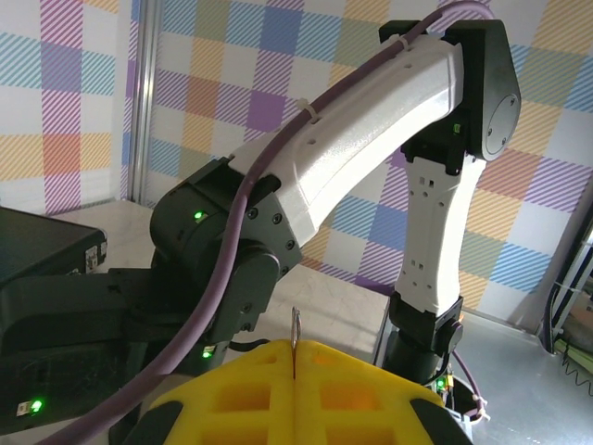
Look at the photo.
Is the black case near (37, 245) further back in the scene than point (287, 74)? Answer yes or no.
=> No.
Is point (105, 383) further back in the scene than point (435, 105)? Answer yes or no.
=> No.
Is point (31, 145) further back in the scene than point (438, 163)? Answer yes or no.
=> Yes.
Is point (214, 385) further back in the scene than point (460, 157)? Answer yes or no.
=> No.
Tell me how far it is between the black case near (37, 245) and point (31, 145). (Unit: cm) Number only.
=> 32.3
